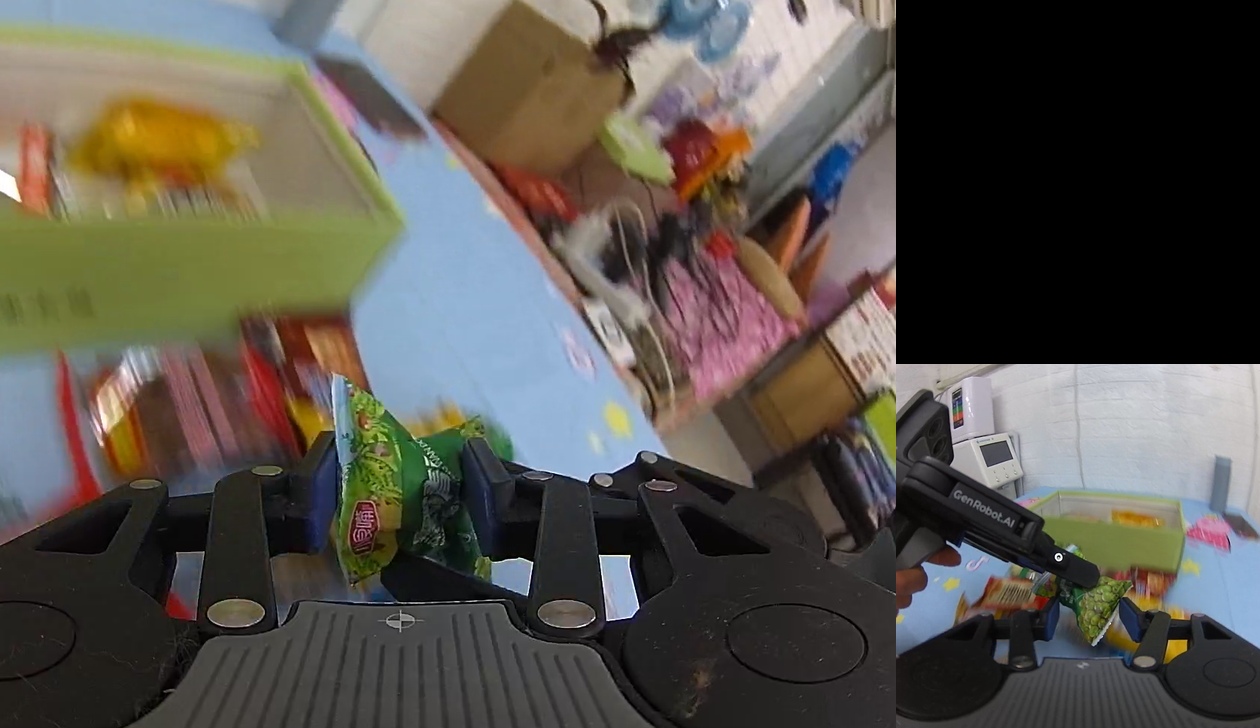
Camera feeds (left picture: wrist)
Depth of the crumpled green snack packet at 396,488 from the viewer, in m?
About 0.138 meters.
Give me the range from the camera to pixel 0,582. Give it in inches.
Maybe 2.2 inches.
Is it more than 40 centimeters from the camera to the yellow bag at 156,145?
Nope.
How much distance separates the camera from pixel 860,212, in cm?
Maybe 283.6 centimeters.
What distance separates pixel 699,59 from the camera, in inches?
The depth is 47.6 inches.
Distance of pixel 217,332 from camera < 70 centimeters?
Yep.
